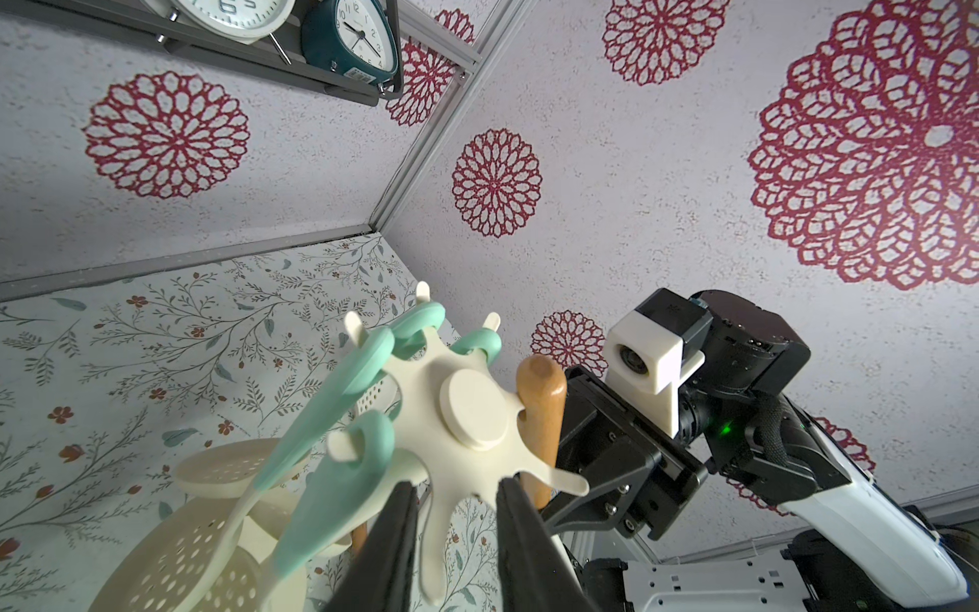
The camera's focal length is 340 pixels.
What's the hand-relative offset to the star crown at (x=472, y=408)? I need it in centimetres. Answer: 0.2 cm to the right, 0.8 cm up, 2.3 cm forward
